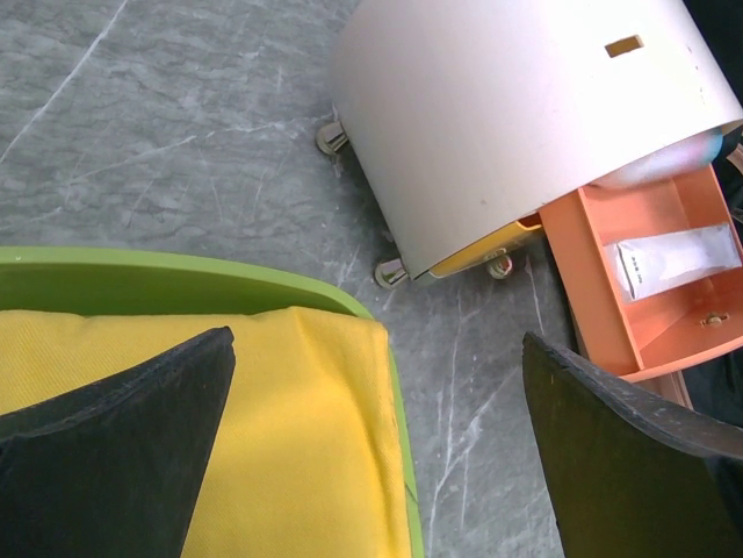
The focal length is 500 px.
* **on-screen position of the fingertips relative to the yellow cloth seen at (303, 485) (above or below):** above
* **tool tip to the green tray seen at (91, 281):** 170 mm
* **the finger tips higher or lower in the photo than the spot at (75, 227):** lower
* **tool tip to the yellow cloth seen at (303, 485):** 146 mm
